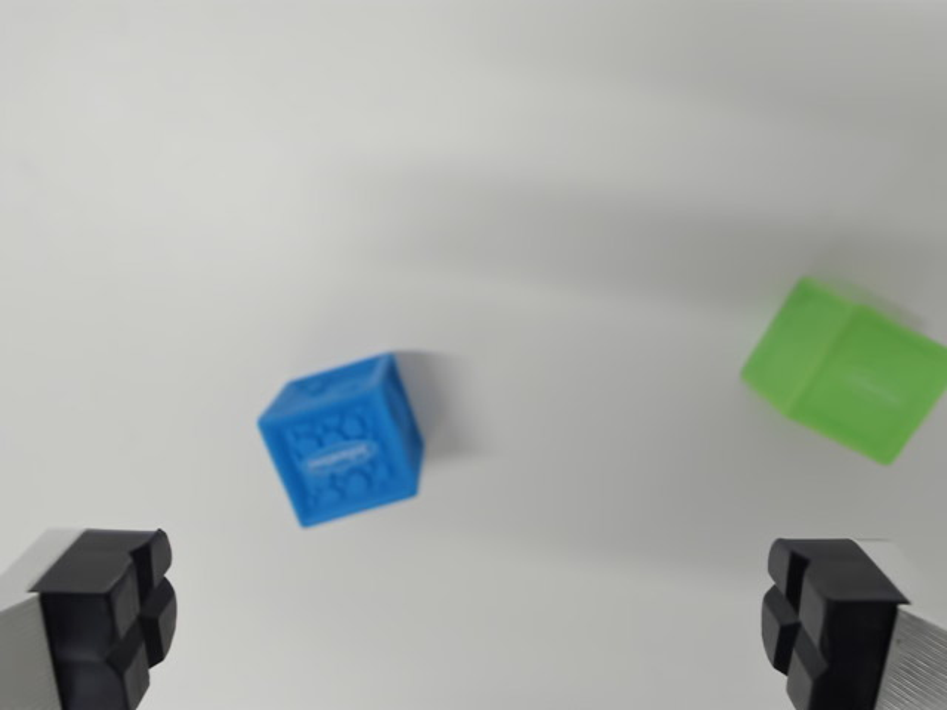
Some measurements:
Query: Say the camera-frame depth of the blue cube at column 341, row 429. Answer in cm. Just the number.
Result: 31.6
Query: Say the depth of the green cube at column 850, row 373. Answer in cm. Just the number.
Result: 30.9
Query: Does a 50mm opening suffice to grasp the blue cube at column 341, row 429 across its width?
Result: no
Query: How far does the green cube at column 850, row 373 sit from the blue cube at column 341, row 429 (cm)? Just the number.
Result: 21.2
